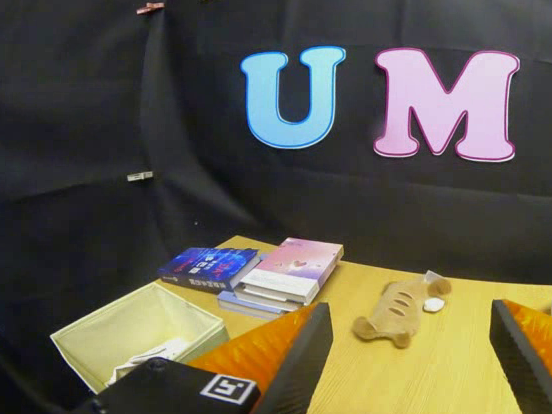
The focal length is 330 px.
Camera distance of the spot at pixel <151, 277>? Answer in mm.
Approximately 1214 millimeters.

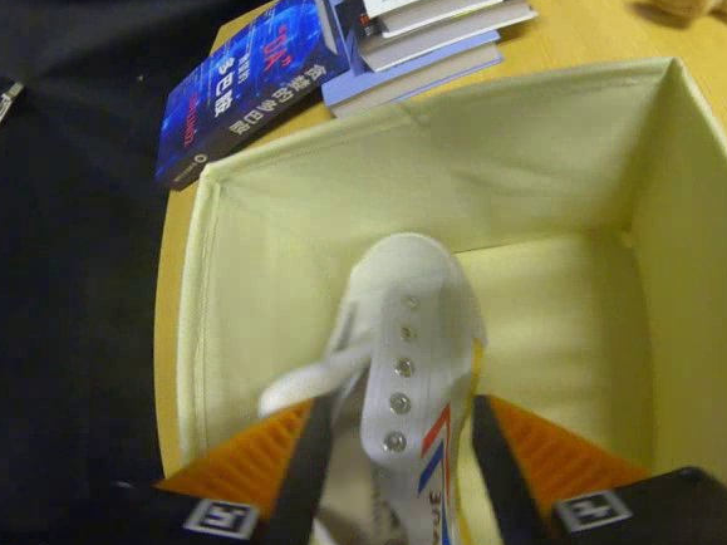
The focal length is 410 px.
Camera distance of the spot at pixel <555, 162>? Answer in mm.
Approximately 163 millimeters.

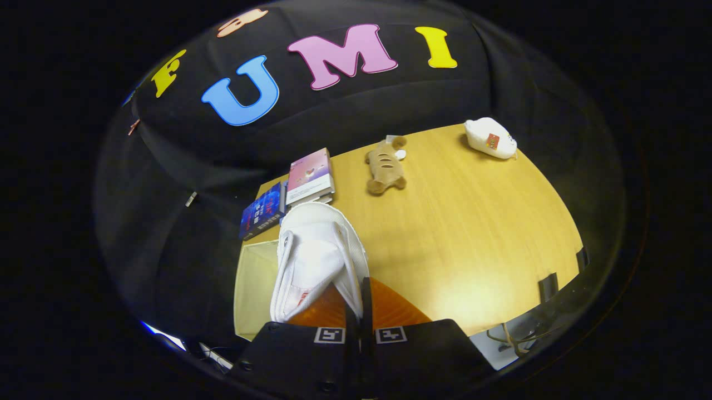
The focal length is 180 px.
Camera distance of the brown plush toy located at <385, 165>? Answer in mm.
Approximately 527 millimeters.

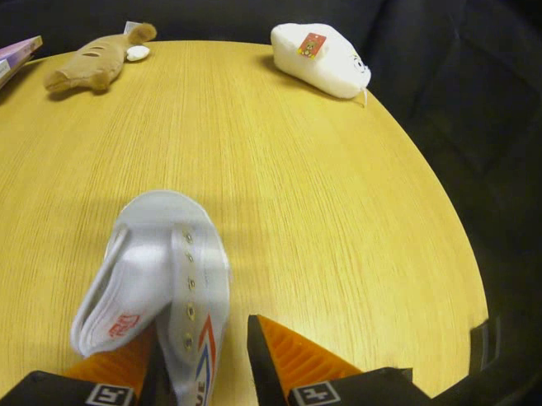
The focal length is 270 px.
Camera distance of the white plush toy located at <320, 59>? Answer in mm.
Approximately 347 millimeters.

